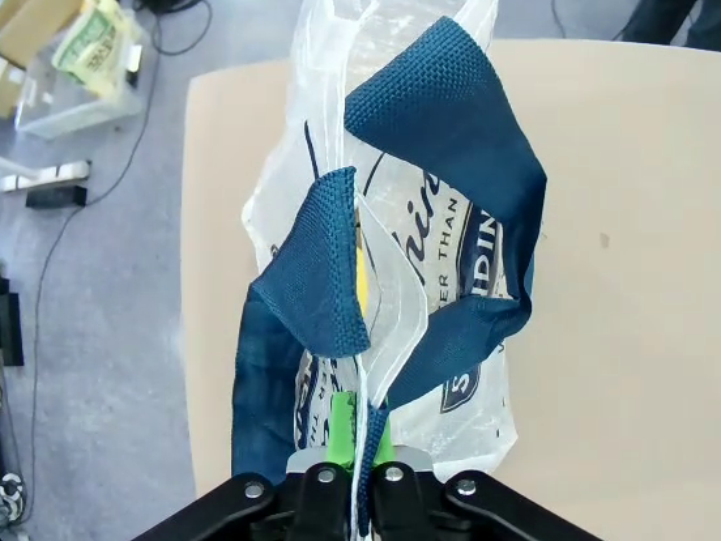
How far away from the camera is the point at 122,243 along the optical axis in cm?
154.0

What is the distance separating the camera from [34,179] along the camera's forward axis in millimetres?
1612

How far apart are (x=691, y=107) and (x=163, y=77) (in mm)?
1676

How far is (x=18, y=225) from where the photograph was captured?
168.3 centimetres

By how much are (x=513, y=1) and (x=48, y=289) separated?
1995mm

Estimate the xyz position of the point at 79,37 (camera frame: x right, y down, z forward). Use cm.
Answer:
(-91.4, -76.5, 120.8)

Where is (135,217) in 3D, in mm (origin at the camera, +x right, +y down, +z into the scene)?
(-796, -194, 1533)

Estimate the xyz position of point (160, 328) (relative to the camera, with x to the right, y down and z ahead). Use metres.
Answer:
(-0.676, 0.188, 1.481)

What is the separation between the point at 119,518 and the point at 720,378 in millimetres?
1917

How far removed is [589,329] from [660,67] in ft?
0.88

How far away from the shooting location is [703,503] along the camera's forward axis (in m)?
0.33

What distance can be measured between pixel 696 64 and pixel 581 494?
1.421 ft

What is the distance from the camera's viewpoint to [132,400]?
1.50 meters

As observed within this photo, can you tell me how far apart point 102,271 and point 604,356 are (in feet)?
5.46

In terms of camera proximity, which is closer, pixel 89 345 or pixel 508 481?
pixel 508 481

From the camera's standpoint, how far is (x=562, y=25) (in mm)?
1249

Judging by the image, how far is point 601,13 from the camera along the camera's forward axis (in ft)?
4.04

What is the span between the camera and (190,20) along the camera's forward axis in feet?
5.06

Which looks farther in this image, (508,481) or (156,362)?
(156,362)

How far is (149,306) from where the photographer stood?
149.7cm

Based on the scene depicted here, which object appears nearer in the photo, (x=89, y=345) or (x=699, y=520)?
(x=699, y=520)
